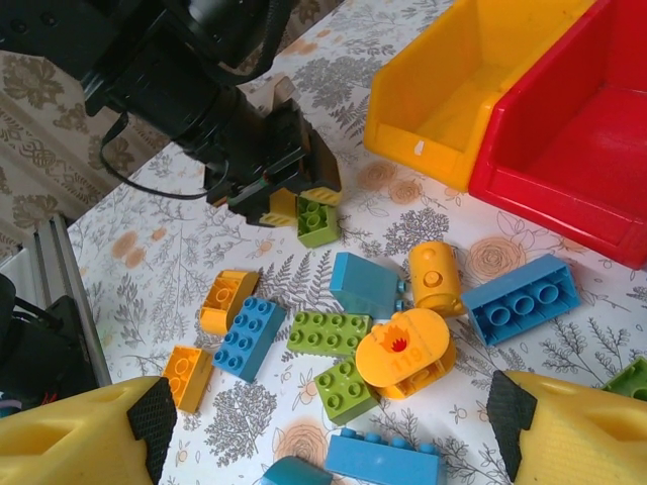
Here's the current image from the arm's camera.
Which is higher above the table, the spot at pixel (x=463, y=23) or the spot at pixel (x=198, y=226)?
the spot at pixel (x=463, y=23)

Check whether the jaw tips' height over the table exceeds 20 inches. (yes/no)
no

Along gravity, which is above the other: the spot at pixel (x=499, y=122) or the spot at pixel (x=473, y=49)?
the spot at pixel (x=499, y=122)

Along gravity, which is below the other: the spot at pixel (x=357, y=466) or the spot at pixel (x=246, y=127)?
the spot at pixel (x=357, y=466)

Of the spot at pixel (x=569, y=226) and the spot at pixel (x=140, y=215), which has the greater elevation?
the spot at pixel (x=569, y=226)

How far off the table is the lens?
10.6 inches

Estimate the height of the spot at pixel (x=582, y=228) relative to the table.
1.4 inches

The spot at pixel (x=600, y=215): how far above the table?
1.7 inches

